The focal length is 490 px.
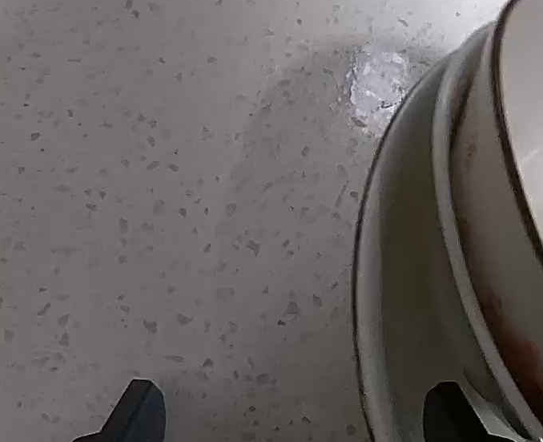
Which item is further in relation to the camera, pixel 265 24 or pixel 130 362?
pixel 265 24

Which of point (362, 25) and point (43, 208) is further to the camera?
point (362, 25)

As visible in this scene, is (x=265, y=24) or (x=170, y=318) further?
(x=265, y=24)

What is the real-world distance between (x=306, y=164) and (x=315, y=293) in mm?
50

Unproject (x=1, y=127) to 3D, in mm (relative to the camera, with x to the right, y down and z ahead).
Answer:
(-109, -40, 176)

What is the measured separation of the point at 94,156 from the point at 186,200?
0.131 ft

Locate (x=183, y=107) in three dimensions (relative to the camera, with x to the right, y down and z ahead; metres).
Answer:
(-0.035, -0.045, 0.191)

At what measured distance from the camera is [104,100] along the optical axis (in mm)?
187

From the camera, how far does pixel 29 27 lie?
19.6 cm

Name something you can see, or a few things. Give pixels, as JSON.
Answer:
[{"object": "white plate", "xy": [399, 361]}]

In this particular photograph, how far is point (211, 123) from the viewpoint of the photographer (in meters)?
0.189

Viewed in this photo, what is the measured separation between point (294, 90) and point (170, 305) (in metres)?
0.101

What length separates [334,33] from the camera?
21.8 cm

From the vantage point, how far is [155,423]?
11.0 centimetres

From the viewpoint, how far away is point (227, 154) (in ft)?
0.609

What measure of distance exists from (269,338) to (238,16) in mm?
143

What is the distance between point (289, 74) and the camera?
8.05 inches

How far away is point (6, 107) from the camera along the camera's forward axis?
0.590ft
